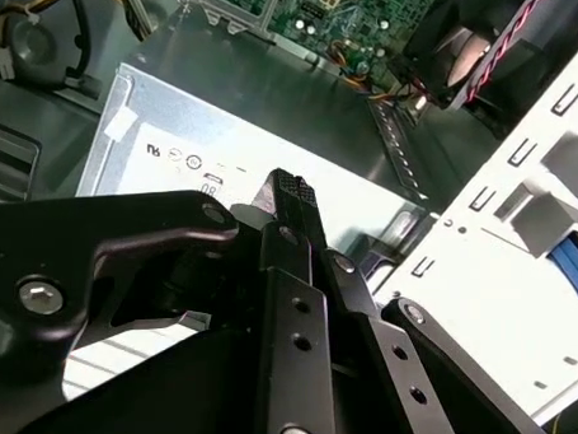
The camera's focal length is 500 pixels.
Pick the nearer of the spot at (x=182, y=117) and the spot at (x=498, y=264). the spot at (x=182, y=117)
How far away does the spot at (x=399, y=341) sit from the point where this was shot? 0.10 metres
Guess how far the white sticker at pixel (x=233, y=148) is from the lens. 0.20 metres
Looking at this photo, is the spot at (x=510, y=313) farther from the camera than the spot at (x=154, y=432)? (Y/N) Y
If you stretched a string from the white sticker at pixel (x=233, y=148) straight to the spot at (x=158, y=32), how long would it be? 0.08 metres
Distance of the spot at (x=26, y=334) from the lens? 0.06 metres
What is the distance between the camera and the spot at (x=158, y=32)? 0.23 metres
